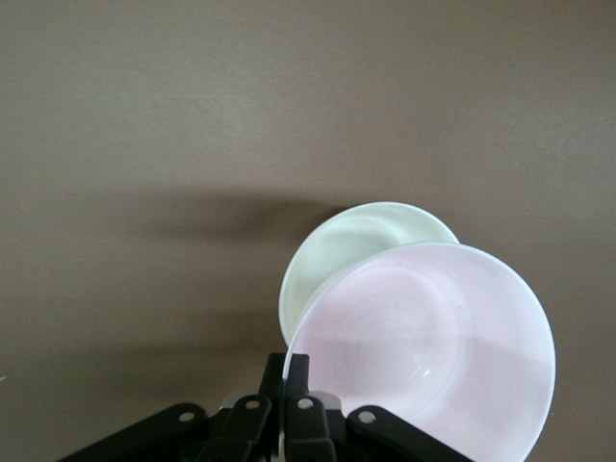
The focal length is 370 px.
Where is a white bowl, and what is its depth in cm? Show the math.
Pixel: (358, 242)
Endpoints: (279, 299), (426, 211)
Size in the image = √((426 - 279)² + (299 - 211)²) = 171 px
True size ≈ 11.2 cm
Distance from the camera = focal length × true size / size in the image = 370 × 11.2 / 171 = 24.2 cm
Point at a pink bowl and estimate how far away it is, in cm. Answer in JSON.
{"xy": [434, 336], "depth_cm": 19.6}
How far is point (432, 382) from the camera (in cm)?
19.4
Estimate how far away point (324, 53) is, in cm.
22.9
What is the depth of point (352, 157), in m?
0.245
